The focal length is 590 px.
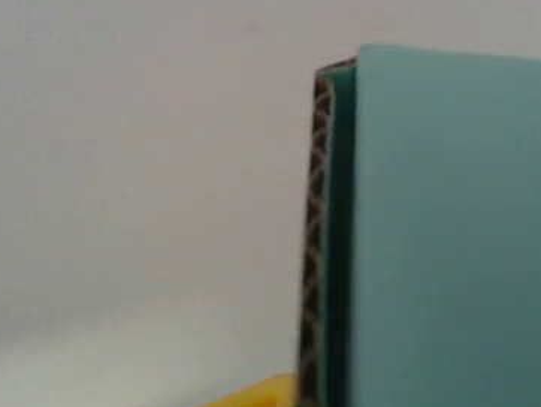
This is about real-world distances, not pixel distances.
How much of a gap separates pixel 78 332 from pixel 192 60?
0.094m

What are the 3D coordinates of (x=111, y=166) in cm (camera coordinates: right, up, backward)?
(-4.9, 1.1, -18.4)

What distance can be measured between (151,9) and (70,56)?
32mm

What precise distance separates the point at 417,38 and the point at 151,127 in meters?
0.111

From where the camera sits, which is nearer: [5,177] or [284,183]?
[5,177]

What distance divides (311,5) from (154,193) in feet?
0.306

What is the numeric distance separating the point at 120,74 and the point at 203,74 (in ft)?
0.089

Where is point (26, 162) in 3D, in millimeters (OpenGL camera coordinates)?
(-72, 12, -178)

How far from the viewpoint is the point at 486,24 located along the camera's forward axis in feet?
0.780

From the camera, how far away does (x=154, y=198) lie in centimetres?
18.5

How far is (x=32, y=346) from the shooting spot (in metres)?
0.167

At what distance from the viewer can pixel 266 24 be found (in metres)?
0.210

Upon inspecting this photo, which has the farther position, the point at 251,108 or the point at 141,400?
the point at 251,108

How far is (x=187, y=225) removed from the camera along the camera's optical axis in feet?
0.611

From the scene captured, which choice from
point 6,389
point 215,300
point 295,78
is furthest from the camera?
point 295,78

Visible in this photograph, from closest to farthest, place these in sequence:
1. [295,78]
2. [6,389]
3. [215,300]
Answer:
[6,389] → [215,300] → [295,78]

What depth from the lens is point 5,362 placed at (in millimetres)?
165

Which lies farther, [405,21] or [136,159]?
[405,21]

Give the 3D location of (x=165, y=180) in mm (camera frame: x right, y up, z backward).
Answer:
(-33, 7, -187)

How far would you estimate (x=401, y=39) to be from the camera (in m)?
0.224

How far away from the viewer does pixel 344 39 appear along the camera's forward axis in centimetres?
21.7

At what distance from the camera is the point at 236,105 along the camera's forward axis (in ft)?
0.655

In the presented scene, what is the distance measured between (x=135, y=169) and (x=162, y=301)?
0.136ft
